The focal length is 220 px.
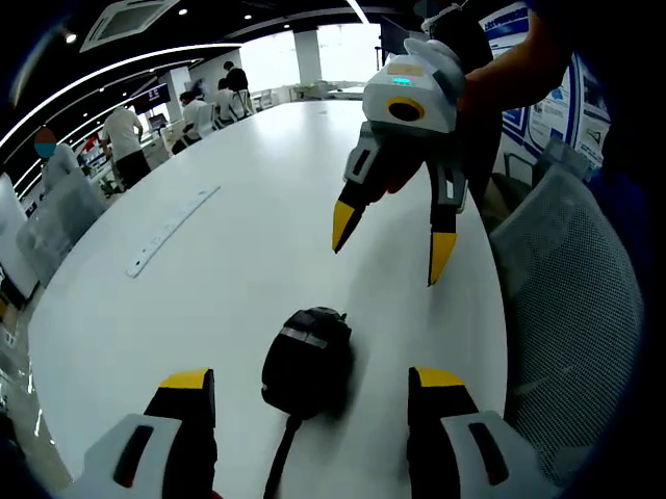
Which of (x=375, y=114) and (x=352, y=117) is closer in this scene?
(x=375, y=114)

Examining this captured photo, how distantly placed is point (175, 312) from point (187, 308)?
0.071ft

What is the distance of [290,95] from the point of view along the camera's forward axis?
3.964 metres

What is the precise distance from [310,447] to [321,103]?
1.789 meters

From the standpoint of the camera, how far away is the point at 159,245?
34.9cm

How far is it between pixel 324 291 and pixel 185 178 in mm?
609

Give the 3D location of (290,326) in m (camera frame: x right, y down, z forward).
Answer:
(-0.021, 0.043, 0.145)

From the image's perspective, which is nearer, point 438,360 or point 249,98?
point 438,360

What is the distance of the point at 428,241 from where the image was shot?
298 millimetres

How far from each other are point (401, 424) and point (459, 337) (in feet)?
0.371

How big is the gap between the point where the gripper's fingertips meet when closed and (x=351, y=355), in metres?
0.097

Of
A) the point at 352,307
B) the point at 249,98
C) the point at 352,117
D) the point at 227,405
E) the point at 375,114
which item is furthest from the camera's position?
the point at 249,98

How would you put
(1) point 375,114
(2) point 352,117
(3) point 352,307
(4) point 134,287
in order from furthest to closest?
(2) point 352,117, (4) point 134,287, (3) point 352,307, (1) point 375,114

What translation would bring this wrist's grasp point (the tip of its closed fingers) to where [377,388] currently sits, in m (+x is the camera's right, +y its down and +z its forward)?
(0.049, 0.058, 0.063)

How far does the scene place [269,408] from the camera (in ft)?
0.563

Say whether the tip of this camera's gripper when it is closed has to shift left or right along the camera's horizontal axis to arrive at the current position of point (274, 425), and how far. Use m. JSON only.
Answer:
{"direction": "left", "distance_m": 0.047}

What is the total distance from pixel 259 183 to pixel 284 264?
26.1cm

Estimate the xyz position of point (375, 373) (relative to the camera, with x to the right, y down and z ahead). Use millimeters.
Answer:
(51, 106, 188)

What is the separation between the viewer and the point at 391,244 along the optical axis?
0.298 m

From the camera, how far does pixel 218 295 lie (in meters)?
0.263

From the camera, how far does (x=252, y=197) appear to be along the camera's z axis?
0.418 metres

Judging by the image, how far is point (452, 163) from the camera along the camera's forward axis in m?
0.156

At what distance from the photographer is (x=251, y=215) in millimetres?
373

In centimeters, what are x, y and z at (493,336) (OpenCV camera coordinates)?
(20.2, 8.6, 19.0)

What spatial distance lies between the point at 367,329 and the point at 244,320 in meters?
0.138

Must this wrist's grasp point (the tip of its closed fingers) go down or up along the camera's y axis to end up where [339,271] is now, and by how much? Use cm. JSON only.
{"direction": "up", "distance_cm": 4.8}
